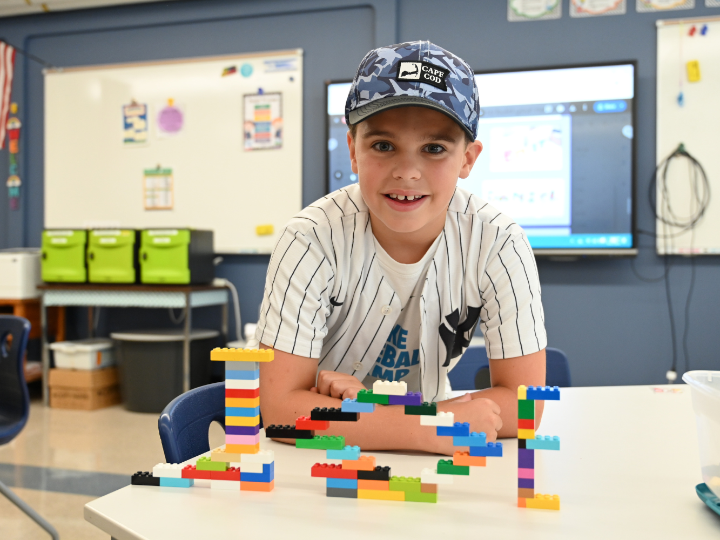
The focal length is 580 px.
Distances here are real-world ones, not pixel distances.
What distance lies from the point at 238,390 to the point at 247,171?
3414 millimetres

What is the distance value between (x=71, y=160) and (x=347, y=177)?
2.18 m

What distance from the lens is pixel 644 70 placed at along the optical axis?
11.0 ft

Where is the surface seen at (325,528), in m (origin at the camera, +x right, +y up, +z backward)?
(-0.04, -0.27, -0.60)

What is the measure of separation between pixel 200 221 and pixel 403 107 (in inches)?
134

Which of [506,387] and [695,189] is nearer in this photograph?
[506,387]

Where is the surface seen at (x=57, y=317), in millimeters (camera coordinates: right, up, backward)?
(-2221, -347, -4268)

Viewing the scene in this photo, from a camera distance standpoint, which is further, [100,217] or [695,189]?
[100,217]

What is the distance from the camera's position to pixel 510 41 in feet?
11.8

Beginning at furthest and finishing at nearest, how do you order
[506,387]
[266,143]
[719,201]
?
1. [266,143]
2. [719,201]
3. [506,387]

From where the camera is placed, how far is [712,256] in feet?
10.8

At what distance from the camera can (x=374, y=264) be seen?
110 centimetres

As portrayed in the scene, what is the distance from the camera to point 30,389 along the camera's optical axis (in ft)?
14.1

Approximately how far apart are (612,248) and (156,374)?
2834 mm

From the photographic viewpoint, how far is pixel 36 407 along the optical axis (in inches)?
150

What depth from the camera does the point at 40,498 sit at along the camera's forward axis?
2.27 m

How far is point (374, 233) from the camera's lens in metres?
1.12

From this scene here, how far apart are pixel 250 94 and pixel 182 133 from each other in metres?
0.58

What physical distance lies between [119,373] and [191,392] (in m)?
3.18

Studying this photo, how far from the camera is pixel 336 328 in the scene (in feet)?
3.75

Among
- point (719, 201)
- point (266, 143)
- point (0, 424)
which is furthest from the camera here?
point (266, 143)

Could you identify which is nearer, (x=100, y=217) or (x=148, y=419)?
(x=148, y=419)

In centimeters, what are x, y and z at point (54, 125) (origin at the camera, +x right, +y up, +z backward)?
(-231, 110, -439)
